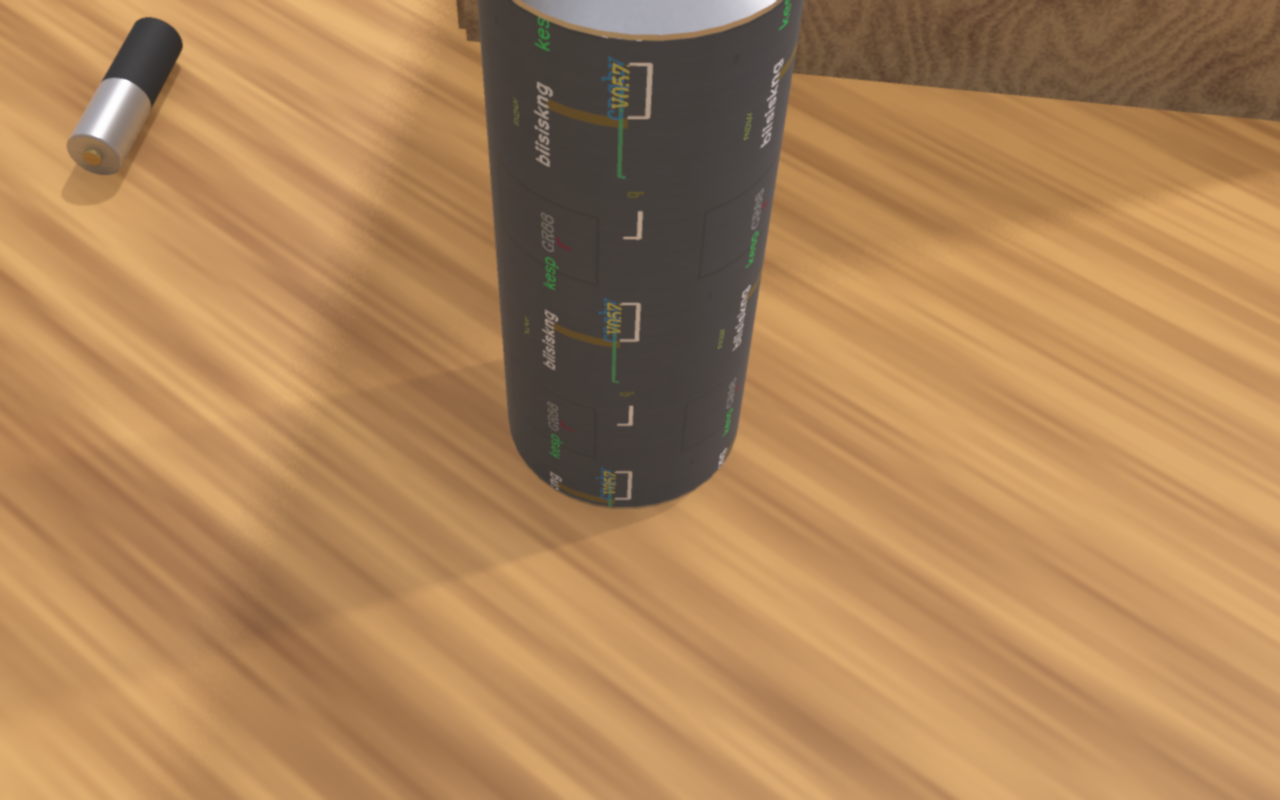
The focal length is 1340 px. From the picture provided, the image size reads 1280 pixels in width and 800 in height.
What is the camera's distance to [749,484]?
30.4 cm

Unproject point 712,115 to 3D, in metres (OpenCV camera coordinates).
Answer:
(0.011, -0.044, 0.209)

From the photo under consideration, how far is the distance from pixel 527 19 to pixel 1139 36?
0.768 ft

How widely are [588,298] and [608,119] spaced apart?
42 mm

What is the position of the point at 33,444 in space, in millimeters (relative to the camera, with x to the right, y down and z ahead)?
(-137, 10, 304)

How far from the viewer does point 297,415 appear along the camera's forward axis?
0.312m

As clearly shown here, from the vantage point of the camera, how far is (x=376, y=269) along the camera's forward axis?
341 millimetres

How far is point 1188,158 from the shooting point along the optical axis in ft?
1.235

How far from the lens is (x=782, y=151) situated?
373 mm

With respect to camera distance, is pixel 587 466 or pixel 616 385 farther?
pixel 587 466

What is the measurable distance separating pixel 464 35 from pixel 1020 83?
16.3cm

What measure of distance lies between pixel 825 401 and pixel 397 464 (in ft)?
0.332

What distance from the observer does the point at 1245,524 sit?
302 millimetres

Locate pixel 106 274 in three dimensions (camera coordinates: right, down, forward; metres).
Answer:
(-0.133, -0.031, 0.336)

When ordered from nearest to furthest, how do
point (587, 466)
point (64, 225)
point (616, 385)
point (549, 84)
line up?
point (549, 84), point (616, 385), point (587, 466), point (64, 225)

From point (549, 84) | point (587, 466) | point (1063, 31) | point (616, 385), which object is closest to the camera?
point (549, 84)

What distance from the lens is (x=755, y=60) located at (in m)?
0.206

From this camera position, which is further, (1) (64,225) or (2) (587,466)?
(1) (64,225)

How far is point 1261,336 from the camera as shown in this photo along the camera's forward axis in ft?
1.105

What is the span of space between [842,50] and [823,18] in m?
0.012

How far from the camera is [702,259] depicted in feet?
0.773

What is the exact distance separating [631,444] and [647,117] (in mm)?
86

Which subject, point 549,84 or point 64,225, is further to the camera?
point 64,225
